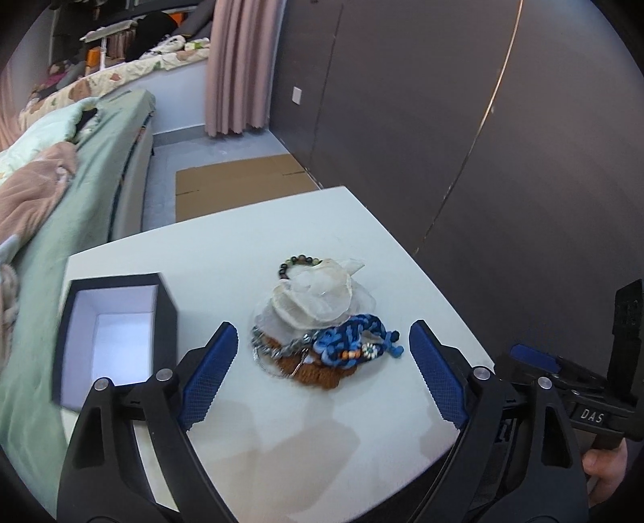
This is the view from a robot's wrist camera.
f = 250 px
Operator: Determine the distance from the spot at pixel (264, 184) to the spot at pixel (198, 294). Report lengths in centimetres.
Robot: Looks like 101 centimetres.
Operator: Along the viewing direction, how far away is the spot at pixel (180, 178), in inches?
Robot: Maybe 43 inches.
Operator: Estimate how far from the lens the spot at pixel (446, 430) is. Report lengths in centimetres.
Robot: Around 16 centimetres.
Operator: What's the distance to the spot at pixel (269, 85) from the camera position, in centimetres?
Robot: 137 centimetres.
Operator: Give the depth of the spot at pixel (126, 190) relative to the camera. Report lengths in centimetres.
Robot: Estimated at 59 centimetres.
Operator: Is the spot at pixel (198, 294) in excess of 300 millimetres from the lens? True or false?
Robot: False
